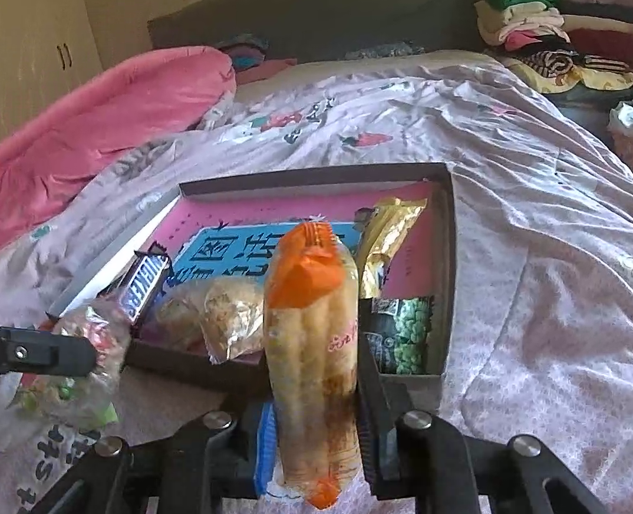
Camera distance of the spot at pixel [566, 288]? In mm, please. 189 mm
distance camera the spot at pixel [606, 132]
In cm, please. 102.4 cm
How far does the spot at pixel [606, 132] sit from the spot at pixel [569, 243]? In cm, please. 135.9 cm
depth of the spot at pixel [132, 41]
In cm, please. 220.7 cm
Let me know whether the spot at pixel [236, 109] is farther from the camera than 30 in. yes
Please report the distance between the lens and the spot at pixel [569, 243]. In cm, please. 20.4 cm
